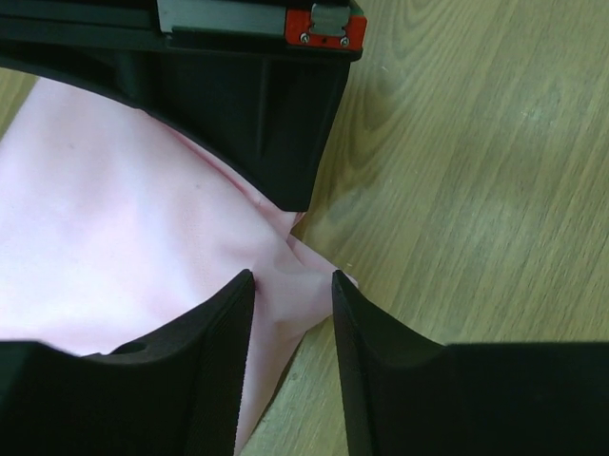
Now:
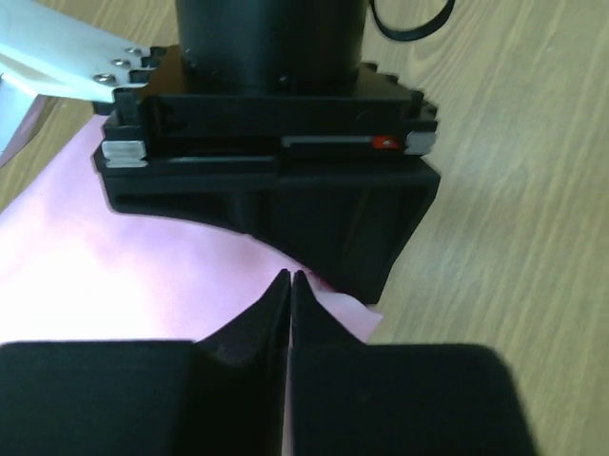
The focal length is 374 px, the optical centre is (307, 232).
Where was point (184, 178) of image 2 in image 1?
moved
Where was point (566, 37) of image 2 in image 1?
out of view
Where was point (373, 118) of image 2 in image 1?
moved
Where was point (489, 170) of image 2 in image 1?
[512, 97]
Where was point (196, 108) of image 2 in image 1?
moved
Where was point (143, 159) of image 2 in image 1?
moved
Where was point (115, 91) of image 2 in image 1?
out of view
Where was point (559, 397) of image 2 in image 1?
hidden
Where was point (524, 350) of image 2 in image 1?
[554, 297]
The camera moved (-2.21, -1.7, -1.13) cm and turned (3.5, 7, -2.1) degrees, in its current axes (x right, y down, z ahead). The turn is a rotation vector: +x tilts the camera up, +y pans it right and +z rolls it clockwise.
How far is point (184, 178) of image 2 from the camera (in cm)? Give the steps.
Same point in image 1: it moved, so can't triangulate
Depth: about 9.6 cm
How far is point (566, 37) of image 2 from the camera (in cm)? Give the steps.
Same point in image 1: out of view, so can't triangulate
Depth: about 21.5 cm
